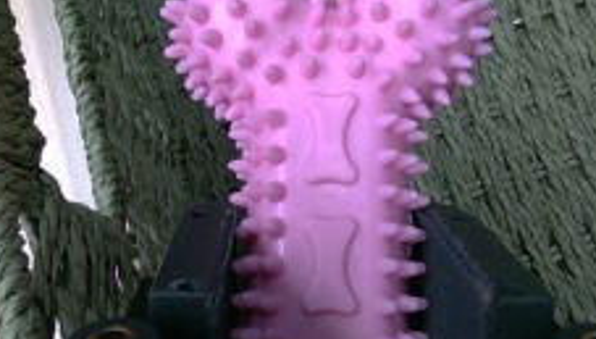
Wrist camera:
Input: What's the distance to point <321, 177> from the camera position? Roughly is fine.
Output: approximately 3 inches
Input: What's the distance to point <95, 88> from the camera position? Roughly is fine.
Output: approximately 6 inches
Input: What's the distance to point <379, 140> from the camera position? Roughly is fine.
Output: approximately 3 inches
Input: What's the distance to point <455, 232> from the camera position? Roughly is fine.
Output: approximately 3 inches
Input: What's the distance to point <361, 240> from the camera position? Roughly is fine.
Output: approximately 3 inches
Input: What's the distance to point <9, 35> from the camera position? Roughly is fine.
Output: approximately 4 inches
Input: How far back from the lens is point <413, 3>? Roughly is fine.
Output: approximately 3 inches
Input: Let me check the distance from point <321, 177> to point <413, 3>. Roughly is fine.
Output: approximately 1 inch
